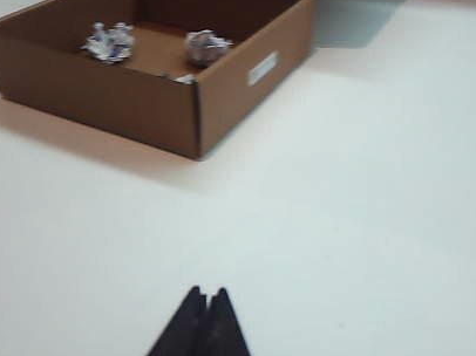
The axial distance from the jaws to the small white label at pixel (269,63) is 32 cm.
